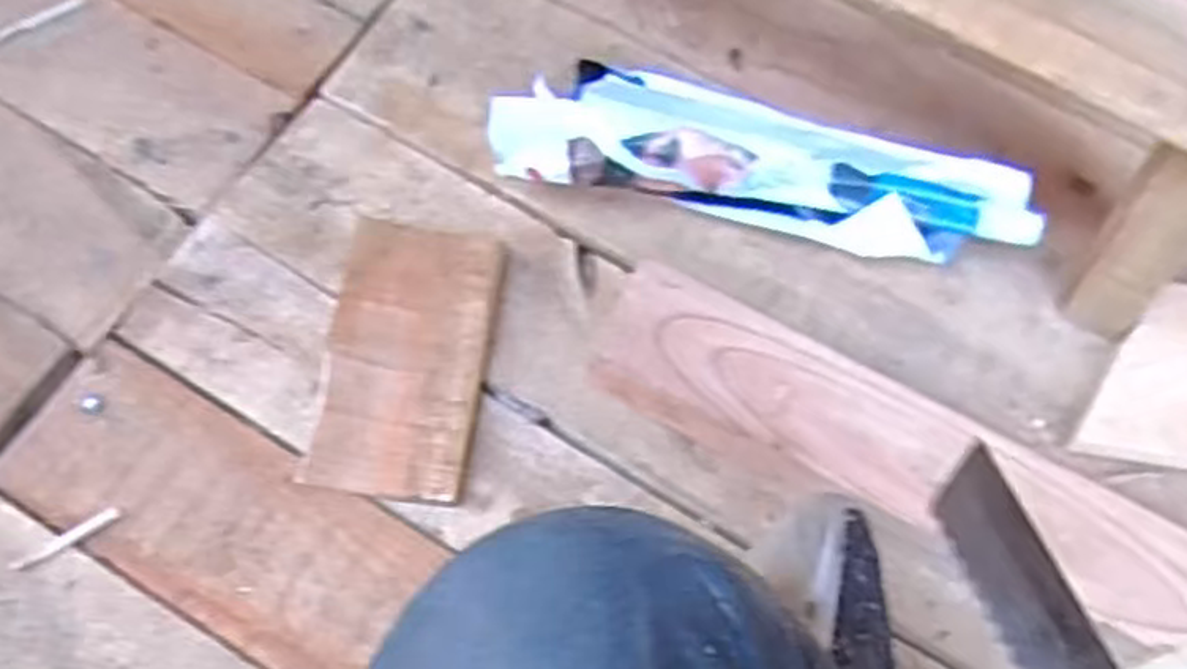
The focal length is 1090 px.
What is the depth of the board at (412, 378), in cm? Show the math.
Edges: (431, 229), (375, 497)
Real size ≈ 13.1 cm
Size in the image = √((431 - 375)² + (497 - 229)²) = 274 px
Distance = focal length × real size / size in the image = 1090 × 13.1 / 274 = 52.1 cm
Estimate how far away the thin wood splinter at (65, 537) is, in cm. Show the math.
Edges: (13, 570), (119, 510)
Real size ≈ 5.5 cm
Size in the image = √((119 - 13)² + (570 - 510)²) = 122 px
Distance = focal length × real size / size in the image = 1090 × 5.5 / 122 = 49.1 cm
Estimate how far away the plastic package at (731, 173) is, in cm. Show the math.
Edges: (488, 102), (1045, 229)
Real size ≈ 28.8 cm
Size in the image = √((1045 - 488)² + (229 - 102)²) = 571 px
Distance = focal length × real size / size in the image = 1090 × 28.8 / 571 = 55.0 cm
